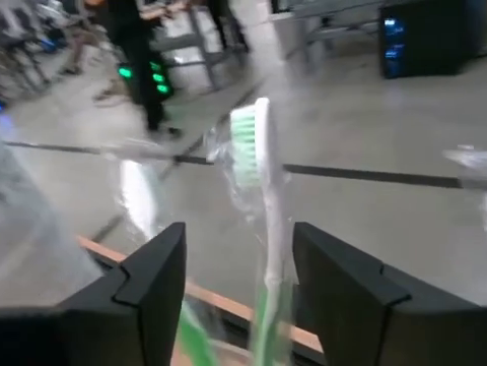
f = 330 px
> What is the depth value of point (472, 80)?
206 cm
> How far from point (422, 16) is point (106, 166)?
236 cm
> what depth is point (315, 135) at
203 cm
> Please tell me whether point (458, 82) or point (172, 107) is farther from the camera.
Point (172, 107)
> Judging from the image, how far is point (315, 135) from point (332, 148)?
18 cm
> which one is more distant point (332, 148) or point (106, 166)
Point (106, 166)
> Q: distance between point (172, 107) and point (458, 82)?
220 cm
> Estimate depth: point (422, 16).
207 cm
